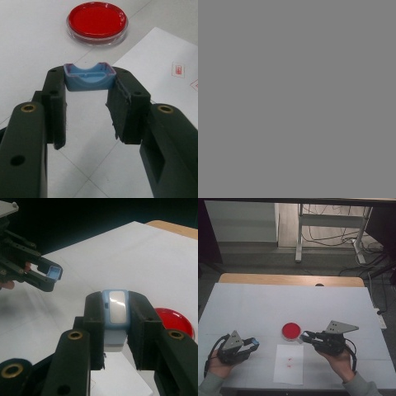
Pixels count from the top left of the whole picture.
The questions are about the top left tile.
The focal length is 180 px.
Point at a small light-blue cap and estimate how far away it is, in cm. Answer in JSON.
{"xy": [90, 77], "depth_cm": 8.2}
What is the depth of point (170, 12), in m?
0.260
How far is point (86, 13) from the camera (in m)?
0.243
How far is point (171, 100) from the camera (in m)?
0.178
